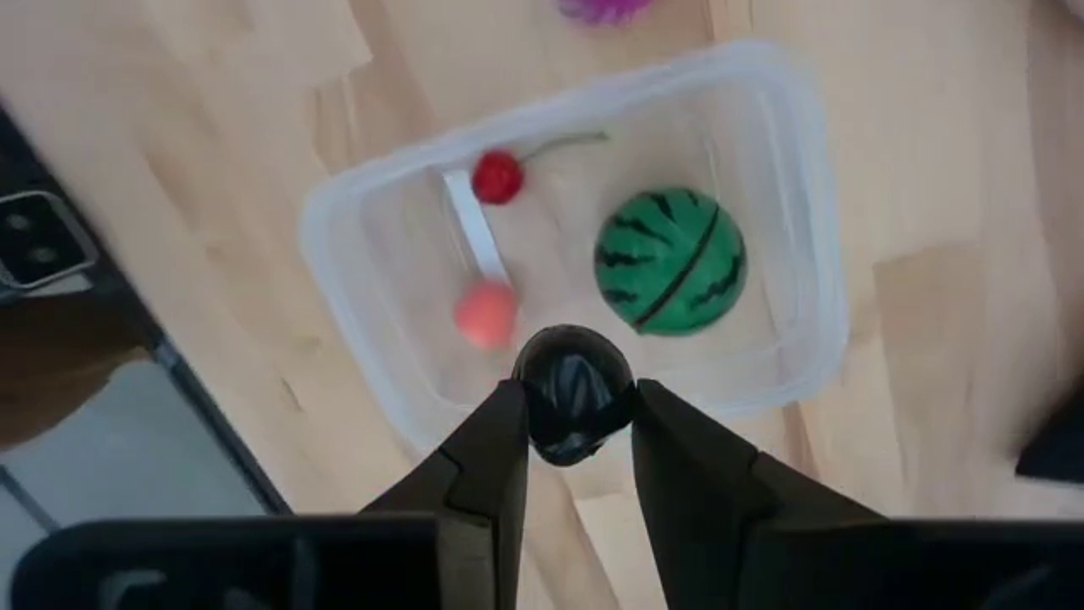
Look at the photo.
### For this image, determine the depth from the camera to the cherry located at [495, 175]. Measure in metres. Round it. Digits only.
0.24

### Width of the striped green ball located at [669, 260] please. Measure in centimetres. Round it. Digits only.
6

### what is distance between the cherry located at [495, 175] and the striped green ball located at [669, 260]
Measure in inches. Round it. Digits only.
3

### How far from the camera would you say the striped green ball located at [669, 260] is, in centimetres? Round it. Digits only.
20

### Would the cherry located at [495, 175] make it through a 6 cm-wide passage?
yes

